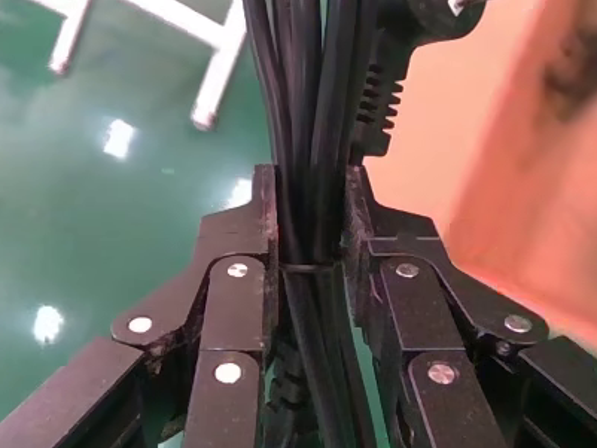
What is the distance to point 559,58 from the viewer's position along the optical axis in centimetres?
42.9

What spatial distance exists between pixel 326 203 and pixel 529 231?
30.8 centimetres

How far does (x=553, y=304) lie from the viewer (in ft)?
1.348

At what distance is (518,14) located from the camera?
1.394 ft

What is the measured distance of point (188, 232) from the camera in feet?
2.088

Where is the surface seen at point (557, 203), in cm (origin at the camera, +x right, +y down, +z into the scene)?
(16.5, -1.4, 42.0)

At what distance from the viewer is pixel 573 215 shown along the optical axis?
41.3 cm

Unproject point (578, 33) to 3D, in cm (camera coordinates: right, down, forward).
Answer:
(18.4, -12.6, 42.6)

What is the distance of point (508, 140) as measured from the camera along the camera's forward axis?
430 mm

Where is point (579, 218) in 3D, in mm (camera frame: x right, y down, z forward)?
(175, -4, 410)

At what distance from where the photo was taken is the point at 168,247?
655mm

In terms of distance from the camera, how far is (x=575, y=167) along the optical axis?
41.7cm

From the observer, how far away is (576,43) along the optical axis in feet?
1.397
